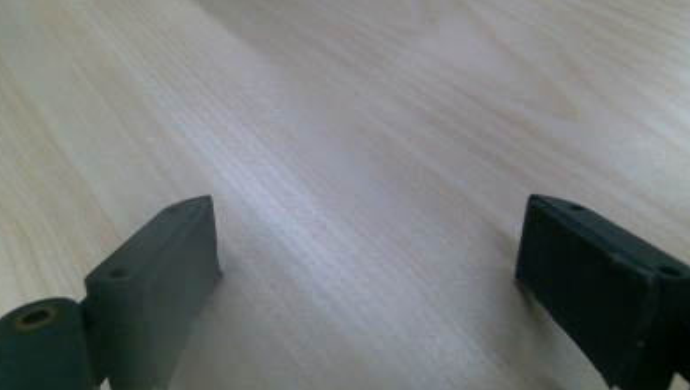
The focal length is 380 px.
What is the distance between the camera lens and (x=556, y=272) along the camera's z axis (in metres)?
0.078

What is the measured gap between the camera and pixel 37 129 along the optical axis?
0.118 meters

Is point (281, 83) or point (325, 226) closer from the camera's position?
point (325, 226)

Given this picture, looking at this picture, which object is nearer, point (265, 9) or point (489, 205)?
point (489, 205)

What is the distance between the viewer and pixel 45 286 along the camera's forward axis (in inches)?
3.75

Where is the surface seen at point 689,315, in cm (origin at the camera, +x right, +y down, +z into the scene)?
(5.2, 1.8, 6.0)

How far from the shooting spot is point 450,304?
0.324 feet

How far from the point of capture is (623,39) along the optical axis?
14.9cm

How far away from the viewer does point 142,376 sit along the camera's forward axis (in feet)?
0.204

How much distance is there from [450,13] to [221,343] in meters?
0.143

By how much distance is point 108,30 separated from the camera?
141mm

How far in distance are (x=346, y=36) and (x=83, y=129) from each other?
0.315 ft

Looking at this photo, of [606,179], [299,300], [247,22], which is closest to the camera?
[299,300]

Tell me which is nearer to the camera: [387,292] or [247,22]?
[387,292]

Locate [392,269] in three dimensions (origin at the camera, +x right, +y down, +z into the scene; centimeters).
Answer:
(1.3, 2.0, 10.2)

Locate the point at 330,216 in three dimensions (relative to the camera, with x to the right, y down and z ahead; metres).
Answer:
(-0.004, 0.006, 0.109)

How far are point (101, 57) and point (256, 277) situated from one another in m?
0.102

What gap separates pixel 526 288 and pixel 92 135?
13.5 cm

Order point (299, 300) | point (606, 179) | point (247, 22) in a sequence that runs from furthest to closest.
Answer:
point (247, 22) > point (606, 179) > point (299, 300)

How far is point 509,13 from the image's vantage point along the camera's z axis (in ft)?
0.505

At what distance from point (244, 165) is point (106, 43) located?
77mm

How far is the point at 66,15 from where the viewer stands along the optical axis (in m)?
0.144

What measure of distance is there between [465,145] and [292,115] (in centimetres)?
5.6
